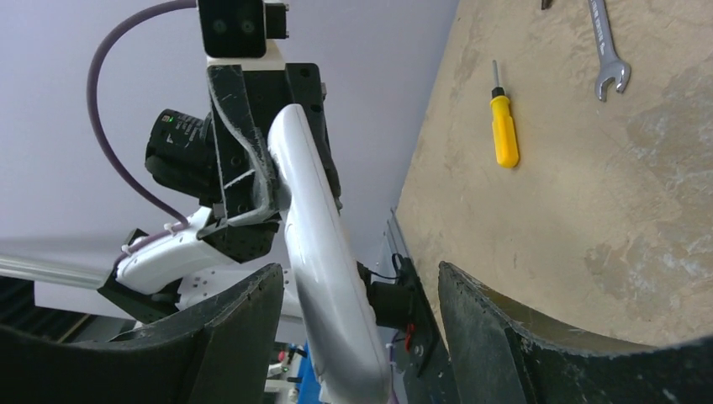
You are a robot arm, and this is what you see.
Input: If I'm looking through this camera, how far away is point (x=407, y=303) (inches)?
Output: 20.3 inches.
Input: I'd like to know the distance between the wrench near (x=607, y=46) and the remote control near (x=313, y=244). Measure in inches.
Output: 9.9 inches.
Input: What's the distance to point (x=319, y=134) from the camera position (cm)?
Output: 20.5 centimetres.
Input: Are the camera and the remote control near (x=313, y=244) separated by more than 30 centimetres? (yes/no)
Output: No.
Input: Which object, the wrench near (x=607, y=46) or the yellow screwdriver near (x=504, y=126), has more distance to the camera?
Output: The yellow screwdriver.
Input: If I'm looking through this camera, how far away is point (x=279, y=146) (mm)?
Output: 172 millimetres.
